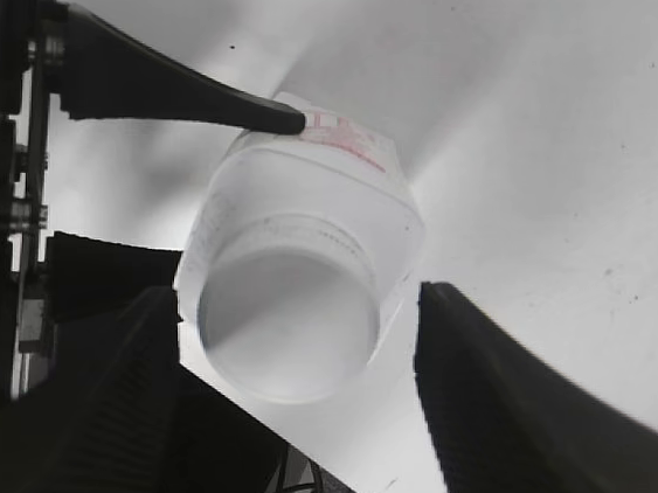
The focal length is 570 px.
Please report the distance between the lens and the cap near (284, 323).
=> 4.6 in
What lateral offset separates the cap near (284, 323) from the gripper's fingertips?
=> left: 0.1 in
